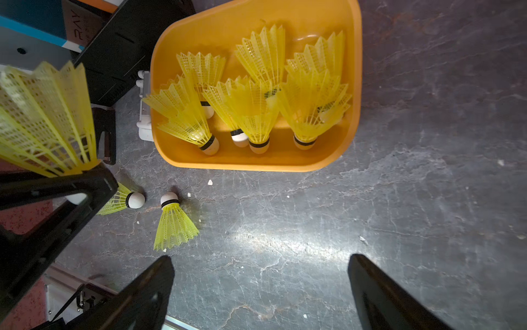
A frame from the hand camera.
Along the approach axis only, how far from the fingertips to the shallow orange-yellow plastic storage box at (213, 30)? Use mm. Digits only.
205

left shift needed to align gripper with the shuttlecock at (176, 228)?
yes

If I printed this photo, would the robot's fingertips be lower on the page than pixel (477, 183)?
yes

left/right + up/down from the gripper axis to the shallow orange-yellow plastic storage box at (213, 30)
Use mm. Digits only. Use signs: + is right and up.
-60, 120

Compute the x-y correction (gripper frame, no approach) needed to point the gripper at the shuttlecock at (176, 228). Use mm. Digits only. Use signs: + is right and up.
-132, -127

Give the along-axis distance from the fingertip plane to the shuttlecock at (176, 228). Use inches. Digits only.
5.9

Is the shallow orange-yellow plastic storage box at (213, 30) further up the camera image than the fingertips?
yes

